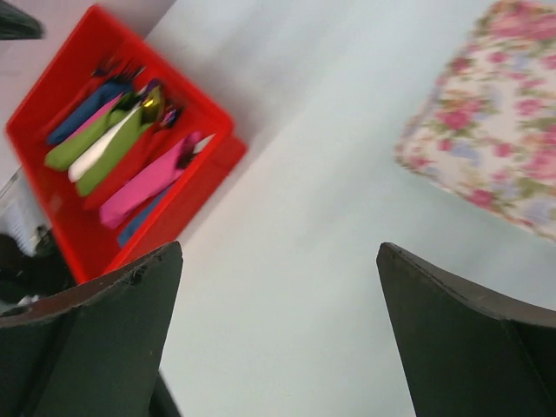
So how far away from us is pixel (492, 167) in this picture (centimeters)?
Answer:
33.4 cm.
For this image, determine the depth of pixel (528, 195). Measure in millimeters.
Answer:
About 315 mm.
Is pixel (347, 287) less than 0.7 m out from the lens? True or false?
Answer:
true
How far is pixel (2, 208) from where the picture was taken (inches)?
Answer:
27.5 in or so.
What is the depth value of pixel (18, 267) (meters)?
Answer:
I'd estimate 0.455 m.
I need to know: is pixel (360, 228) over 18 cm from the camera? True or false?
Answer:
true
